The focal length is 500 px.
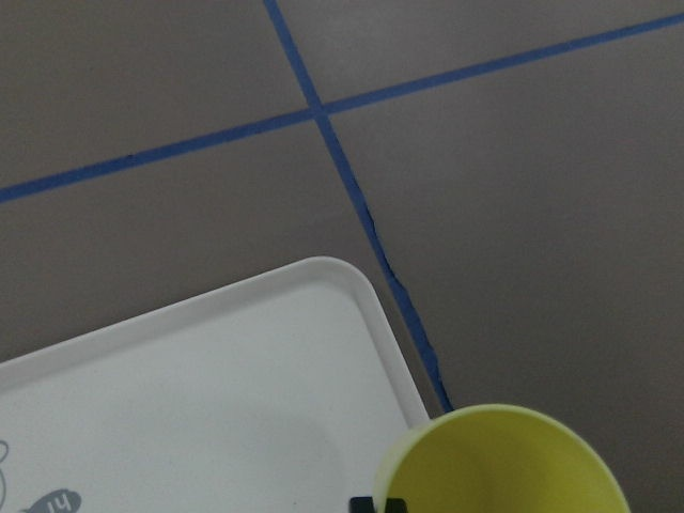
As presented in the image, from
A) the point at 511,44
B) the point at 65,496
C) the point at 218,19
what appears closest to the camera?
the point at 65,496

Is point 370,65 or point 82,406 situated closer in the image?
point 82,406

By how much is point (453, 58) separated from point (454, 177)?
11.2 centimetres

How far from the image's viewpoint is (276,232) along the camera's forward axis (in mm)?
328

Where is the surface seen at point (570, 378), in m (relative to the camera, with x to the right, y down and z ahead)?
(0.147, 0.077, 0.320)

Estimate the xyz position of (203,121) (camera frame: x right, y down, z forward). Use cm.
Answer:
(-9.8, -9.7, 35.0)

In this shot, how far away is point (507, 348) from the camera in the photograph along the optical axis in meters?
0.32

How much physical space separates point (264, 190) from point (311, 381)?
0.13 metres

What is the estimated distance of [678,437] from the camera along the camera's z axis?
31.6cm

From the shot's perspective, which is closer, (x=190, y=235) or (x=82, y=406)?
(x=82, y=406)

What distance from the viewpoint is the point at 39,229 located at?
0.31 m

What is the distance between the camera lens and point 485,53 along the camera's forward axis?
409 millimetres

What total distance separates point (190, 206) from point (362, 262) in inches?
4.67

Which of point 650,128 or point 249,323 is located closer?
point 249,323

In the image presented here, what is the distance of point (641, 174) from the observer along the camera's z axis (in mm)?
387

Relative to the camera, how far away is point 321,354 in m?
0.30

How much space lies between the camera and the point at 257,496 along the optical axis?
0.27 metres

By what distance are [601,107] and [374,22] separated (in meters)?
0.20

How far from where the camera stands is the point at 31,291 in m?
0.29

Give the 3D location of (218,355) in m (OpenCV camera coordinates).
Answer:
(-0.073, 0.057, 0.293)

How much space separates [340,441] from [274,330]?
0.248 feet

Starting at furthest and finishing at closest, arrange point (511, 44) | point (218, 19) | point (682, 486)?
point (511, 44), point (218, 19), point (682, 486)

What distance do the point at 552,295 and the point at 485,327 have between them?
0.182 feet
